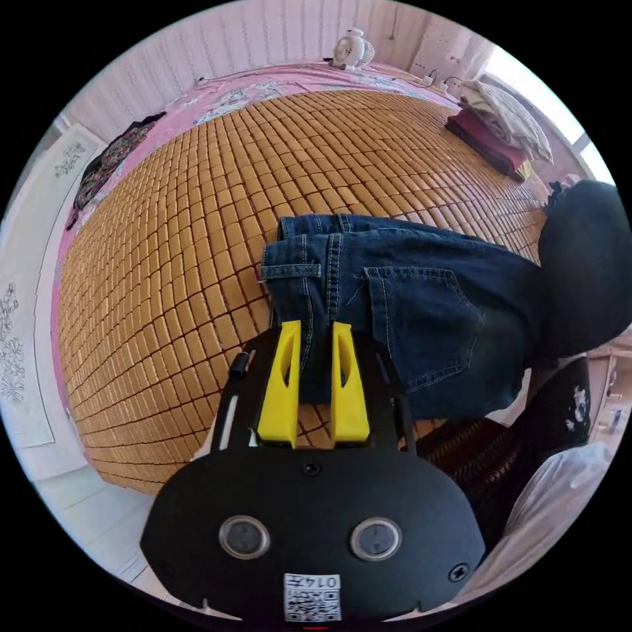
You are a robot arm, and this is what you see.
Say whether the spot at (193,318) is located less than 300 mm from the camera that shot this.
yes

For this image, determine the depth of the spot at (200,205).
262 mm

How long would a straight line from the spot at (176,293) to the spot at (200,205) be?
174 mm

